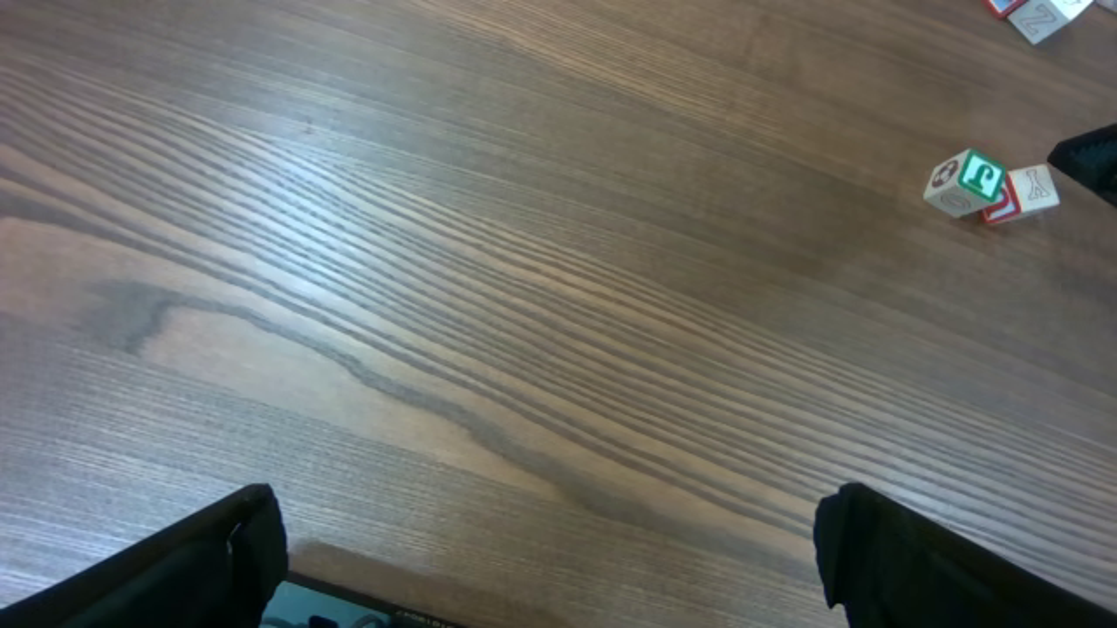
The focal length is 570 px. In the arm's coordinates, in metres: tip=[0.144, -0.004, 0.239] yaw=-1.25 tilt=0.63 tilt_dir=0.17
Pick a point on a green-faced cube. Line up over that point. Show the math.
Green-faced cube: pixel (967, 177)
Going straight down, the gripper lands at: (513, 440)
Offset right in the picture ≈ 0.295 m
Offset up in the picture ≈ 0.173 m
Picture right, in the arm's axes = (cos(yaw), sin(yaw)) = (cos(-1.25), sin(-1.25)) = (0.315, -0.949)
Picture up, in the arm's axes = (-sin(yaw), cos(yaw)) = (0.949, 0.315)
Move = offset right × picture right + offset up × picture up = 0.295 × (0.315, -0.949) + 0.173 × (0.949, 0.315) = (0.257, -0.225) m
New position = tip + move = (0.144, -0.004) + (0.257, -0.225) = (0.401, -0.229) m
Length of the move = √(0.257² + (-0.225)²) = 0.342 m
Lined up to begin with (within 0.02 m)? 0.342 ≥ 0.02, so no
